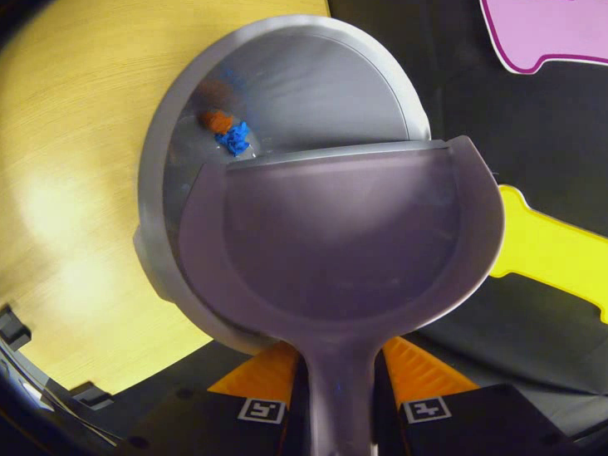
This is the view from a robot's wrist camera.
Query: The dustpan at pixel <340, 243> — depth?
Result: 169 mm
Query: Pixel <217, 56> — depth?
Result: 96 mm
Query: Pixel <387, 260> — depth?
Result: 160 mm
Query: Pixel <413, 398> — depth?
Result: 70 mm
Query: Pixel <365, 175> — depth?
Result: 169 mm
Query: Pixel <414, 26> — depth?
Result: 236 mm
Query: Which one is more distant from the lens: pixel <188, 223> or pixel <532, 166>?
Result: pixel <532, 166>
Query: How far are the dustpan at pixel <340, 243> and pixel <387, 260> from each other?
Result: 33 mm
